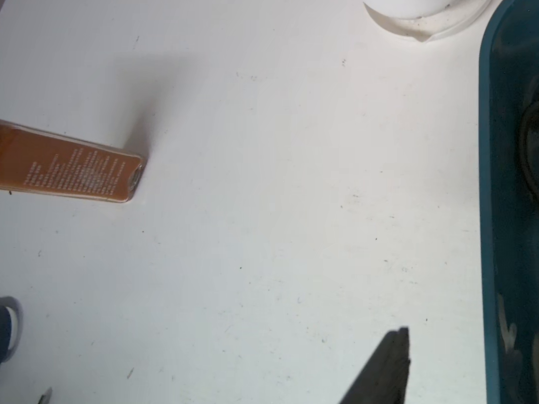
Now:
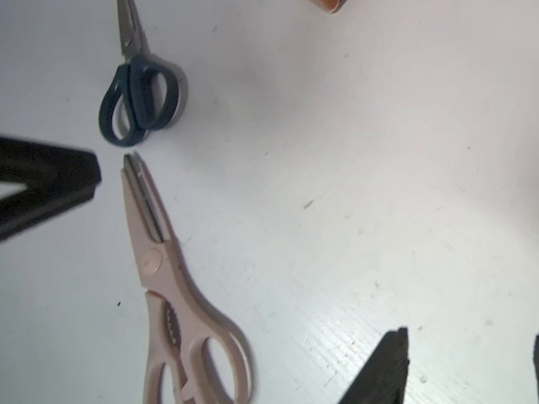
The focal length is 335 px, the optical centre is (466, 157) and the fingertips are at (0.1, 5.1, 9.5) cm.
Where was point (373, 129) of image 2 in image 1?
[170, 283]
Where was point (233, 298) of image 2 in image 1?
out of view
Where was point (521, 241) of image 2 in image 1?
[289, 326]
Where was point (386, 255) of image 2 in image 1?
[196, 388]
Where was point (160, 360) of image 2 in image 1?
out of view
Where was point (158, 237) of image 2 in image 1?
out of view
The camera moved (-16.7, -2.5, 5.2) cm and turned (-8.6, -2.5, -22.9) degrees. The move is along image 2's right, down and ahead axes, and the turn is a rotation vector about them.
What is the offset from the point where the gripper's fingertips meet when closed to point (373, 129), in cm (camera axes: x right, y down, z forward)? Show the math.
Same point in image 1: (170, 283)
Lens distortion: small
With the camera's turn undone = (170, 283) rotated by (8.6, 2.5, 22.9) degrees = (185, 113)
Disparity in x = 185 - 373 = -188 px
Pixels from centre = 185 - 466 = -281 px
Depth = (focal length × move right - pixels from centre × move ahead) / disparity = (335 × (-16.7) - (-281) × 5.2) / (-188) = (-5594.5 - (-1461.2)) / (-188) = -4133.3 / (-188) = 22.0 cm
Right of the camera = (x - centre x) × depth / focal length = (373 - 466) × 22.0 / 335 = -6.1 cm
Down from the camera = (y - centre y) × depth / focal length = (129 - 157) × 22.0 / 335 = -1.8 cm
From the fingertips = (right, down, depth) - fingertips = (-6.1, -1.8, 22.0) - (0.1, 5.1, 9.5) = (-6.2, -6.9, 12.5) cm
Between the fingers? no
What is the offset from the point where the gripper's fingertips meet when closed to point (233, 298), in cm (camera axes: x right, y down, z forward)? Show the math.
Same point in image 1: out of view, so can't triangulate
Estimated depth ≈ 21.8 cm
Right of the camera ≈ -15.2 cm
Down from the camera ≈ 8.6 cm
From the fingertips = (right, down, depth) - fingertips = (-15.2, 8.6, 21.8) - (0.1, 5.1, 9.5) = (-15.3, 3.5, 12.3) cm
Between the fingers? no
